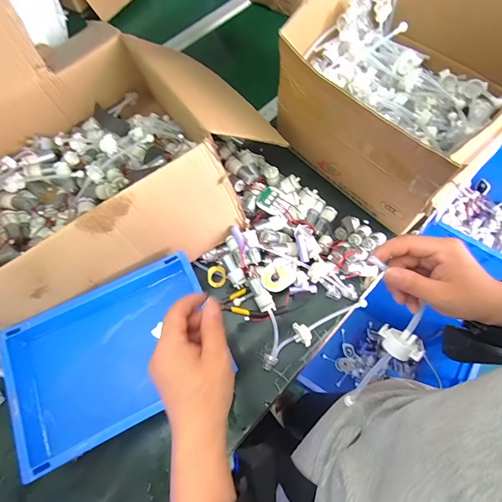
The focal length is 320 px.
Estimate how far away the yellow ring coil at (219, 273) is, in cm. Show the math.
Opposite edges: (216, 265), (216, 288)
Real size ~ 4.3 cm
Size in the image = 288 - 265 = 23 px
Depth = focal length * real size / size in the image = 320 * 4.3 / 23 = 59.8 cm
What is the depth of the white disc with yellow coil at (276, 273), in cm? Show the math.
Opposite edges: (260, 275), (297, 275)
Real size ~ 6.6 cm
Size in the image = 297 - 260 = 37 px
Depth = focal length * real size / size in the image = 320 * 6.6 / 37 = 57.1 cm
